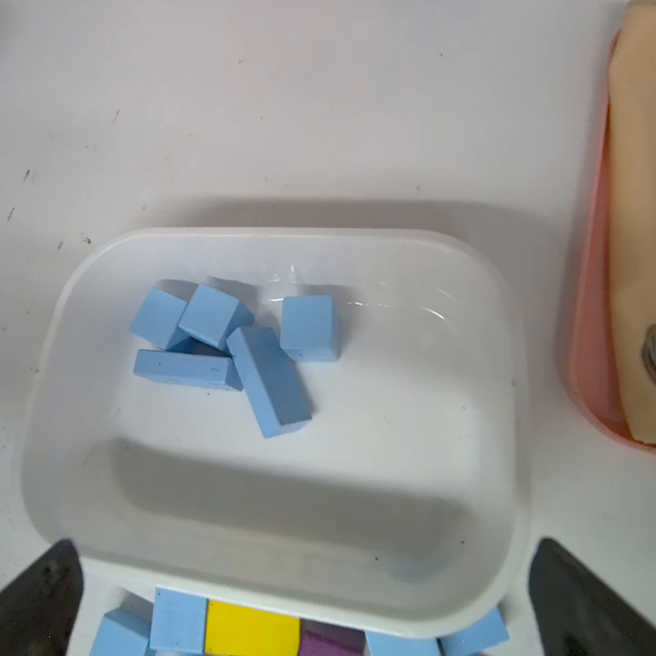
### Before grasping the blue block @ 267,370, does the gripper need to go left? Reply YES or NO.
YES

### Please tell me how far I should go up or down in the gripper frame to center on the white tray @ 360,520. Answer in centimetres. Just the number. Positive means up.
-12

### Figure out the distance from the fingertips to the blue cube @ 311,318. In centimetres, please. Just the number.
17

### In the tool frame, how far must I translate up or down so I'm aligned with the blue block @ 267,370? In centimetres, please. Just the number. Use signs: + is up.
-6

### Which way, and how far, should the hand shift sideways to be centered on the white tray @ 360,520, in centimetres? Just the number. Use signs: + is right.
3

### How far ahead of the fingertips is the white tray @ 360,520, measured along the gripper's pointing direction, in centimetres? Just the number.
11

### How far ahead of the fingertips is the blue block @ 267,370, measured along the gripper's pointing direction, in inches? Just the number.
6

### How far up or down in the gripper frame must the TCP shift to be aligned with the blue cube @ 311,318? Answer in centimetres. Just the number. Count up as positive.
-3

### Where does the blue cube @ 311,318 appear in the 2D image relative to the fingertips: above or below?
above

